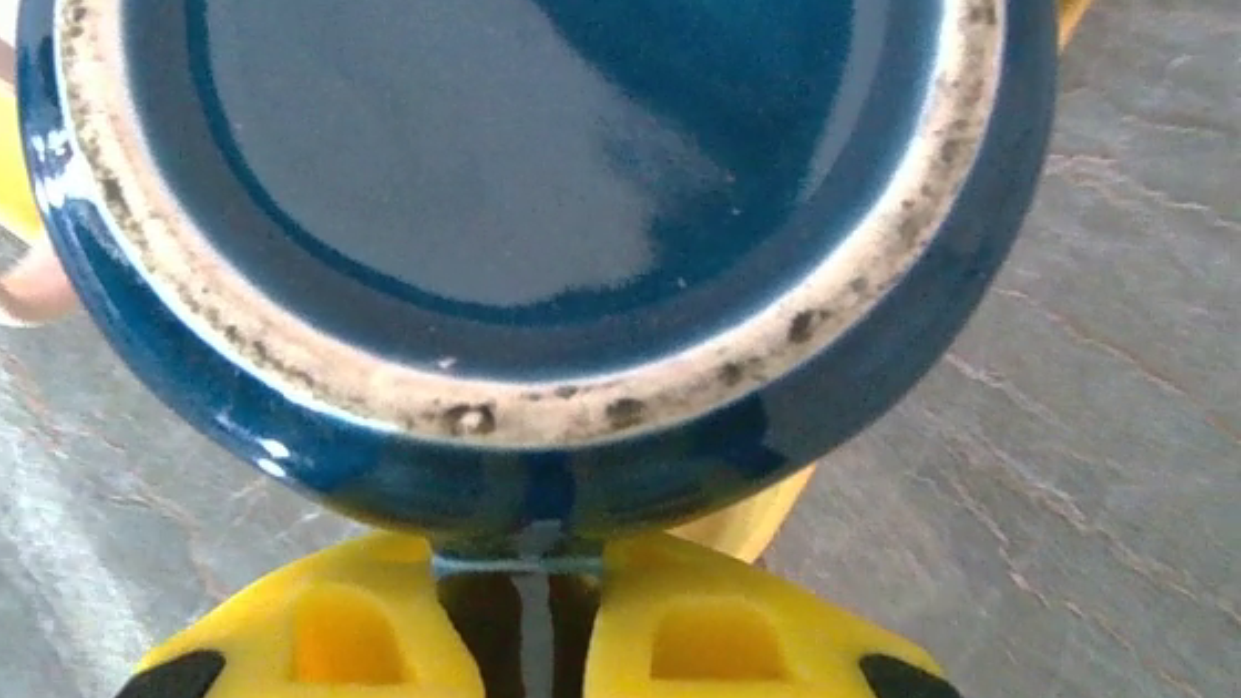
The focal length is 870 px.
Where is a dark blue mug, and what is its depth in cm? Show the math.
Position in the image: (539, 94)
Opposite edges: (25, 131), (1047, 131)
Apparent span = 1047 - 25 = 1022 px
True span: about 7.6 cm
Depth = focal length * true span / apparent span = 870 * 7.6 / 1022 = 6.5 cm
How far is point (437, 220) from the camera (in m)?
0.064
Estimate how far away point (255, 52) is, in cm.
6.7
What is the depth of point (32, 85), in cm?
6.4
